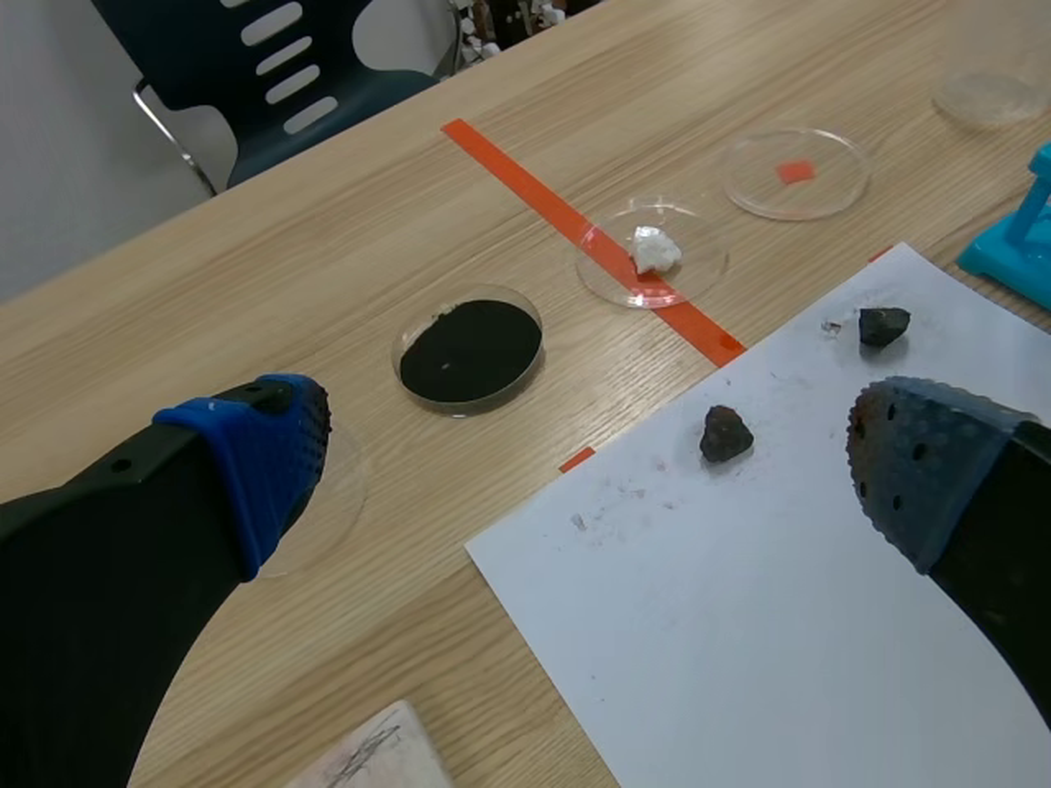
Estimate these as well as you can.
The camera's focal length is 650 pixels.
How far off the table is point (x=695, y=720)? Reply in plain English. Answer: Measured up from the table, point (x=695, y=720) is at 0 millimeters.
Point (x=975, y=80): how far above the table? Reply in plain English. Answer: Relative to the table, the height of point (x=975, y=80) is 16 millimeters.
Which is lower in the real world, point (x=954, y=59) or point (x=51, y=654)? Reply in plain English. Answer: The one that's lower is point (x=954, y=59).
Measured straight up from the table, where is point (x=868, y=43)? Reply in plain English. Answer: Relative to the table, the height of point (x=868, y=43) is 0 millimeters.
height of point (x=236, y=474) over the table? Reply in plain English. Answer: Point (x=236, y=474) is 214 millimeters above the table.
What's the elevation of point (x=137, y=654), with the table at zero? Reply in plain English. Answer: Relative to the table, the height of point (x=137, y=654) is 215 millimeters.
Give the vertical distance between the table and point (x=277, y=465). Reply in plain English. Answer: Point (x=277, y=465) is 207 millimeters above the table.
